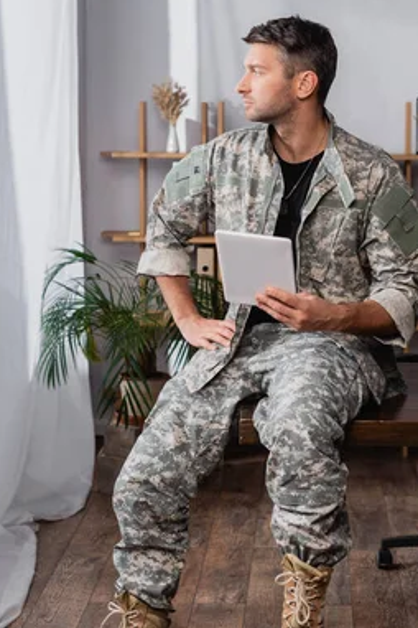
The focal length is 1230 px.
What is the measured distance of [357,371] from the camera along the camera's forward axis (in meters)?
2.68

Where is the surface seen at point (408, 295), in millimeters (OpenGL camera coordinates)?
(449, 41, -2763)

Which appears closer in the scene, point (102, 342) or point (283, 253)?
point (283, 253)

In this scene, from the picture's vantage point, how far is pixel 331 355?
2.69m

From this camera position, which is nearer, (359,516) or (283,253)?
(283,253)

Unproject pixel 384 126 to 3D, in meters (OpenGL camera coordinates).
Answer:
(0.71, 0.76, -4.93)

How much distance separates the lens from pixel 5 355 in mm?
3653

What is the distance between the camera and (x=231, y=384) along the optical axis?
2.75 metres

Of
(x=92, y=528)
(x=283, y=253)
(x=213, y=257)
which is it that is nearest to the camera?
(x=283, y=253)

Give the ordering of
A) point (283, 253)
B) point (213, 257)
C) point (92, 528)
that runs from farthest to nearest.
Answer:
1. point (213, 257)
2. point (92, 528)
3. point (283, 253)

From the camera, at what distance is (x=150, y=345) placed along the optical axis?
4.36 metres

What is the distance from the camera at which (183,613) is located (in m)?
3.17

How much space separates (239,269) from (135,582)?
2.25ft

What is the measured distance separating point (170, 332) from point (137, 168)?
99 centimetres

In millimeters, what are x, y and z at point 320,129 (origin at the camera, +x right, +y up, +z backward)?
(264, 439, -2915)

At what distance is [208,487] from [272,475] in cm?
197

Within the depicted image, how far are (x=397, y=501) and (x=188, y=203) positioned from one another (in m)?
1.69

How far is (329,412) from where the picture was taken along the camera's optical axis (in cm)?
251

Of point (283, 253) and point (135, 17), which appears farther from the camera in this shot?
point (135, 17)

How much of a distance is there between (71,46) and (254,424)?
7.35 ft

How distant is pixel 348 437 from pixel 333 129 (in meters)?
0.78

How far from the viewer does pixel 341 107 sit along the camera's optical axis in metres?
4.94

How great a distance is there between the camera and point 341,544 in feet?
8.21
